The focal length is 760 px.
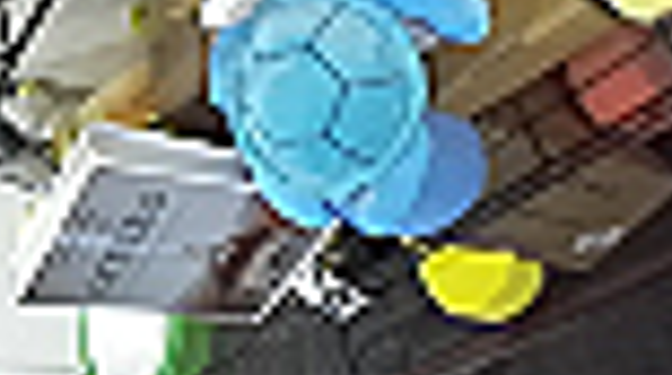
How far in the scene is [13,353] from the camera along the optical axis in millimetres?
1713

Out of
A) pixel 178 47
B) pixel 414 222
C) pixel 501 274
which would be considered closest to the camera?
pixel 414 222

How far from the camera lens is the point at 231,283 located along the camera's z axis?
73.5 centimetres

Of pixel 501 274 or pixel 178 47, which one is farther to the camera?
pixel 501 274

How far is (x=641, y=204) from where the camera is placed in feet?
2.931

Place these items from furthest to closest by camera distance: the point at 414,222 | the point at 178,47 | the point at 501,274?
the point at 501,274
the point at 178,47
the point at 414,222

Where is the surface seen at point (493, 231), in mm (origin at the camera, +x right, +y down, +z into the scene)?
(148, 41, 806)

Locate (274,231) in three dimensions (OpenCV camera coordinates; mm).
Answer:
(-57, 40, 701)

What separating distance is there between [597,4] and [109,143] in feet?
1.132

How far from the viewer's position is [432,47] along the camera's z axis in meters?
0.614

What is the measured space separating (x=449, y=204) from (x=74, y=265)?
11.86 inches

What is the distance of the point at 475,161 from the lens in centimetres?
60.9

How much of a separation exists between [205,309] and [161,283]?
3.17 inches

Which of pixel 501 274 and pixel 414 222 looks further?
pixel 501 274

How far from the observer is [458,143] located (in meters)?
0.601

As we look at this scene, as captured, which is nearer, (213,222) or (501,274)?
(213,222)

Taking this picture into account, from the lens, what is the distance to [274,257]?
2.409 ft

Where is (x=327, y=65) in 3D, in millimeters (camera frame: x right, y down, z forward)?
(-7, -84, 533)

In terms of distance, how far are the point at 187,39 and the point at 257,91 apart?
0.201 meters

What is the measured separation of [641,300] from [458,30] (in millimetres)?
713

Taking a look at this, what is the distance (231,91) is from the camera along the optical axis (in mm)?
617

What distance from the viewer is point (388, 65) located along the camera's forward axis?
0.535m

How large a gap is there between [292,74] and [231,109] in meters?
0.106
